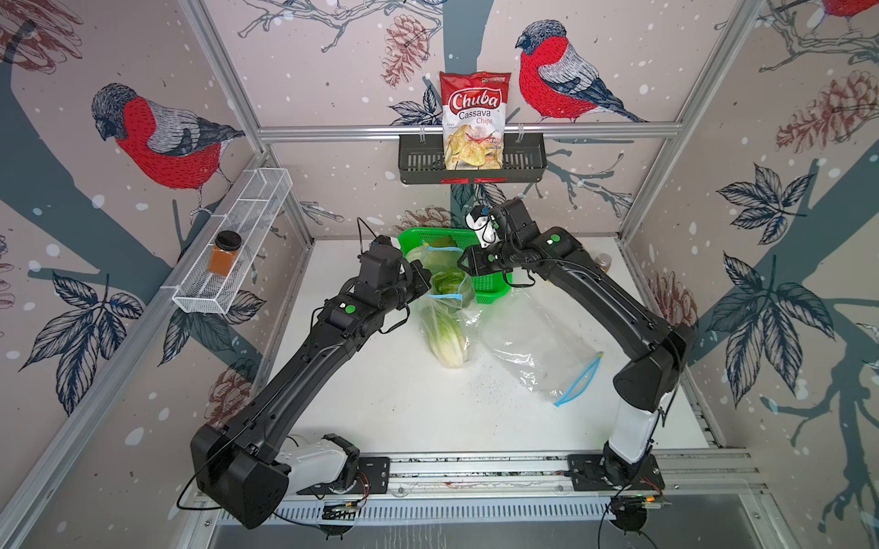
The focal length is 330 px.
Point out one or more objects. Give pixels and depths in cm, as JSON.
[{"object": "aluminium rail", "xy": [539, 473], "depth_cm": 76.2}, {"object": "small clear spice bottle", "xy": [604, 261], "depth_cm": 101.6}]
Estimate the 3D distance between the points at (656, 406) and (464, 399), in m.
0.48
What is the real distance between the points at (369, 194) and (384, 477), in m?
0.84
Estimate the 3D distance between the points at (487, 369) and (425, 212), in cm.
59.6
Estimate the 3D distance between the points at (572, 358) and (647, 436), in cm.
32.8
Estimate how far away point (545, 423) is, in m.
0.82
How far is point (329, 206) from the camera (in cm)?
118.7
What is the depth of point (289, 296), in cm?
113.4
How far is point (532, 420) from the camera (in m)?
0.83
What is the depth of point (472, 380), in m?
0.89
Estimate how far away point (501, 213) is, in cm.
59.2
